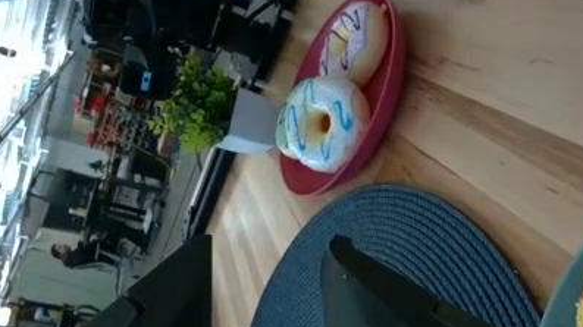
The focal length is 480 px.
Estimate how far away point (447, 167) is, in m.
0.30
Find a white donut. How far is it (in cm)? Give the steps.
Position in the image: (326, 106)
Endpoints: (326, 78), (326, 170)
Size in the image = 170 - 78 = 92 px
Real size ~ 7.7 cm
Depth = focal length * real size / size in the image = 480 * 7.7 / 92 = 40.2 cm
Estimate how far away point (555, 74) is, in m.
0.24
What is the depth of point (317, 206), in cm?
46.5
